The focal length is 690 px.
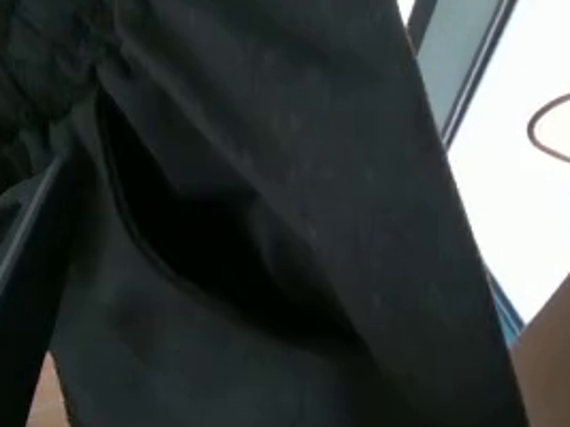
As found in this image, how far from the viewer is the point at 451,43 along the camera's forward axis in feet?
4.453

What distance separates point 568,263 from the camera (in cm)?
134.0

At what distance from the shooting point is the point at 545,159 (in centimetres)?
133.9

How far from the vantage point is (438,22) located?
129.9 centimetres

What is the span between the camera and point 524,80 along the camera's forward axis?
1.340 m

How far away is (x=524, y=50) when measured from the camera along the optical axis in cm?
132.3

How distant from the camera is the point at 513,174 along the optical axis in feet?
4.737

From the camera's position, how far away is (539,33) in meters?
1.276

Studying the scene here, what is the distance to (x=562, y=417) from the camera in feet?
3.496
